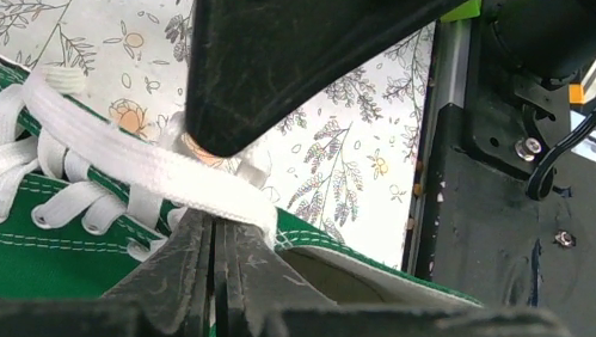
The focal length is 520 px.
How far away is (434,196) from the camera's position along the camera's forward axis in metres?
0.293

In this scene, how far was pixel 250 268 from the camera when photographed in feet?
0.303

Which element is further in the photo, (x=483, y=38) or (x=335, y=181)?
(x=483, y=38)

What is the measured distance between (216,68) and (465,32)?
29.7 cm

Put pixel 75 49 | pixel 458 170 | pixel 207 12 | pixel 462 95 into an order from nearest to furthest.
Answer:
pixel 207 12, pixel 75 49, pixel 458 170, pixel 462 95

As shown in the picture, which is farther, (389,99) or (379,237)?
(389,99)

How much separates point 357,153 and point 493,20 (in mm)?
146

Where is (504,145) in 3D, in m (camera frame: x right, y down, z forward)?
(0.119, -0.014, 0.318)

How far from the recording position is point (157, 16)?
0.885 ft

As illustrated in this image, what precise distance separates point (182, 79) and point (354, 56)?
0.174m

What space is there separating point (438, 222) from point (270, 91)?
200mm

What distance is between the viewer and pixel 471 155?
31.4 cm

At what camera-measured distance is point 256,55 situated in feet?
0.335

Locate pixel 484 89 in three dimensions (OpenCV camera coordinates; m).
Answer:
(0.113, -0.049, 0.331)

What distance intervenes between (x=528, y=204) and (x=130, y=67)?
0.772ft

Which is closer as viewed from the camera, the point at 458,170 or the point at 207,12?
the point at 207,12

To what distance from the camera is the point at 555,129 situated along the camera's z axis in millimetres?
341

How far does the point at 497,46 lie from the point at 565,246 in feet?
0.424

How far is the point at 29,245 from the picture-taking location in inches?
6.56

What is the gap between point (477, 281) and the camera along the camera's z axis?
11.00 inches

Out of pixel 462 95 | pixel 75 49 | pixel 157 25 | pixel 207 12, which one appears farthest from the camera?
pixel 462 95

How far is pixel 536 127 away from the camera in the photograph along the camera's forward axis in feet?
1.082

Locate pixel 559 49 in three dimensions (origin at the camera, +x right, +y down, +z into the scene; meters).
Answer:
(0.154, -0.071, 0.325)
